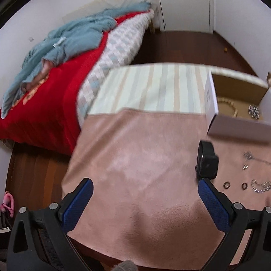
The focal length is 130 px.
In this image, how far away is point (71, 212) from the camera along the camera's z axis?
64 millimetres

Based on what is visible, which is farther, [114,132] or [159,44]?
[159,44]

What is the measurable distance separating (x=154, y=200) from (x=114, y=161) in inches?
4.29

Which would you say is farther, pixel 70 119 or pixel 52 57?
pixel 52 57

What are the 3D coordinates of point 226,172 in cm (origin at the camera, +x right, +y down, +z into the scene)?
(16.6, 6.8, 18.6)

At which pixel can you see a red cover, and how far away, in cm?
(40, 104), 37.4 cm

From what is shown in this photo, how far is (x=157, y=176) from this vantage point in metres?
0.219

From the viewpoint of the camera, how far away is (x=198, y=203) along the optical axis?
0.178m

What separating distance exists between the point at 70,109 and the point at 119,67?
23.0cm

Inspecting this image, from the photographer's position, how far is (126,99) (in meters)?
0.326

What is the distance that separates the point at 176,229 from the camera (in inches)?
6.53

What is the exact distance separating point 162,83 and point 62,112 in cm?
30.3

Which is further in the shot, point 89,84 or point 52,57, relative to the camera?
point 52,57

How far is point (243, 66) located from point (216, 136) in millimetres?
1445

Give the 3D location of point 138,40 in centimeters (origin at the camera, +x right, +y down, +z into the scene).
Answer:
(0.7, -54.1, 58.2)

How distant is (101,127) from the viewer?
0.296 metres

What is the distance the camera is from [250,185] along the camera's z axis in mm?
157

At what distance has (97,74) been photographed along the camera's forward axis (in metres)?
0.381
